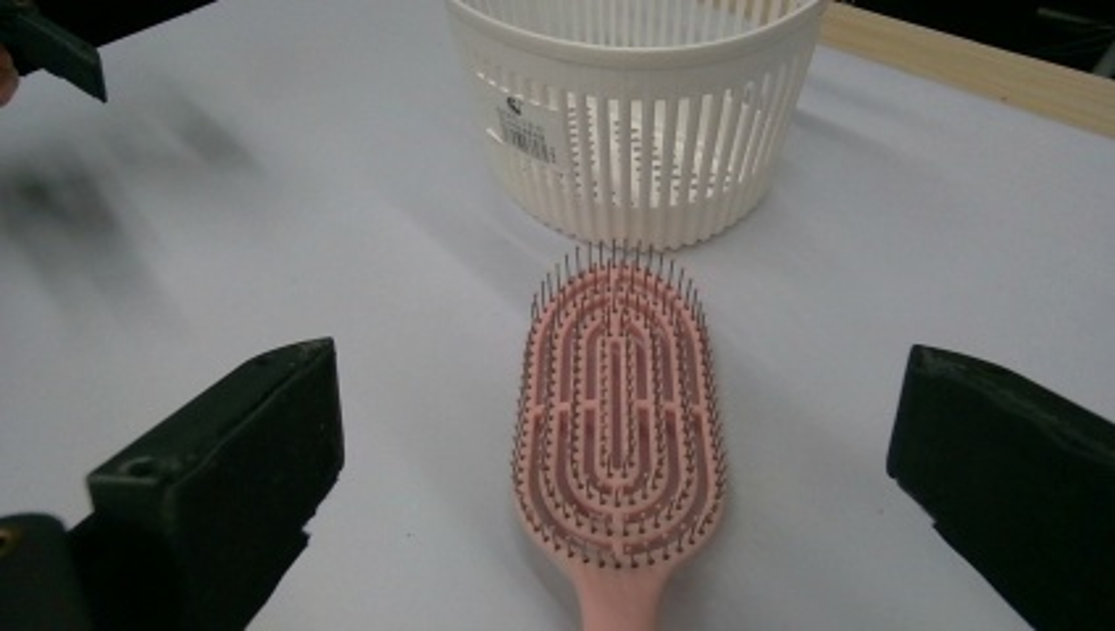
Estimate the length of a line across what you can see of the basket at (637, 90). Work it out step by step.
Real span ≈ 12.7 cm
Opposite edges: (482, 124), (787, 124)
Span in the image = 787 − 482 = 305 px
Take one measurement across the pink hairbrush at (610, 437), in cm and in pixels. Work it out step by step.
Real span ≈ 7.1 cm
Opposite edges: (516, 437), (719, 437)
Span in the image = 719 − 516 = 203 px
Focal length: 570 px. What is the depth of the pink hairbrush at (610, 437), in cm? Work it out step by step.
Depth = focal length × real span ÷ span in the image = 570 × 7.1 ÷ 203 = 19.9 cm
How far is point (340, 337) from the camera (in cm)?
25.2
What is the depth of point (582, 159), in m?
0.222
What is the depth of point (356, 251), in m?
0.284
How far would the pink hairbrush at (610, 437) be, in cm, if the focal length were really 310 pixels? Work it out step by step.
Depth = focal length × real span ÷ span in the image = 310 × 7.1 ÷ 203 = 10.8 cm
